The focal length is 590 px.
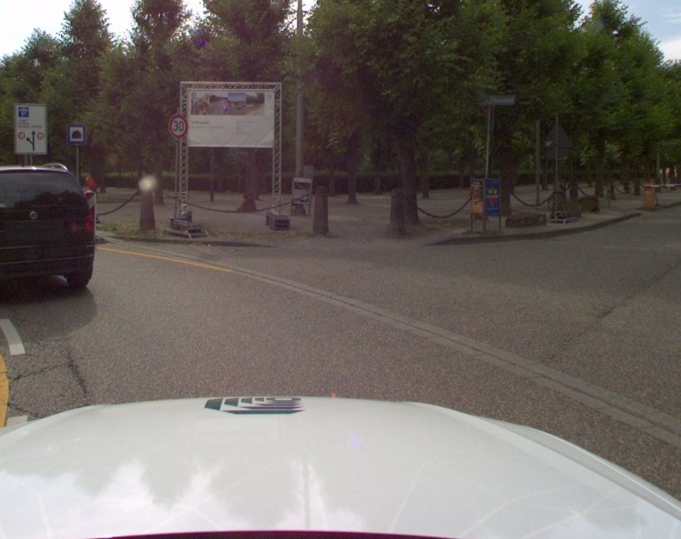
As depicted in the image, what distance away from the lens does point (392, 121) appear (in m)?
15.5

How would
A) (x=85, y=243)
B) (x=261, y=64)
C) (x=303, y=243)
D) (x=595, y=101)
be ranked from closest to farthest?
1. (x=85, y=243)
2. (x=303, y=243)
3. (x=261, y=64)
4. (x=595, y=101)

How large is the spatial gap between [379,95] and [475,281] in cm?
814

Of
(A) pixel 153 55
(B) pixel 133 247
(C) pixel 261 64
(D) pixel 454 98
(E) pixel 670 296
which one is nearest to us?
(E) pixel 670 296

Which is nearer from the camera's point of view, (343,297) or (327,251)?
(343,297)

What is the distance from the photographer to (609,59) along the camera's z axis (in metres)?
27.6

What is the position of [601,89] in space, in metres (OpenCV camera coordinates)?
(10.73, -7.54, 26.01)

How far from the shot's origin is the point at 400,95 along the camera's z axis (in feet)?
51.6

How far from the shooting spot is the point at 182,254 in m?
11.2

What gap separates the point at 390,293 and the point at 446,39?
31.5ft

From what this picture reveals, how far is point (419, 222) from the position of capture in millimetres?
16942

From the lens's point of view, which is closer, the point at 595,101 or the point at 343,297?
the point at 343,297

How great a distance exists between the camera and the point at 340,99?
15749 mm

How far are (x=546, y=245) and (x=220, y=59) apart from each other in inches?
455

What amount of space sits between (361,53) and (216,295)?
8.48m

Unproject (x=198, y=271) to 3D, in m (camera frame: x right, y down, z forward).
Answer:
(-2.31, 0.05, 9.32)

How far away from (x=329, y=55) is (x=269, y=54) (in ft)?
20.8

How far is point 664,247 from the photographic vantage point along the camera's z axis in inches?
515

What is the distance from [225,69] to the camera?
1840 cm

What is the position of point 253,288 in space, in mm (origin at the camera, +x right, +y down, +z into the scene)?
(-1204, 253, 7884)

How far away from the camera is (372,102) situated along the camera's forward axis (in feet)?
51.1

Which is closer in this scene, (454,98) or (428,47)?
(428,47)

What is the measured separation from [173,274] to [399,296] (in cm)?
355
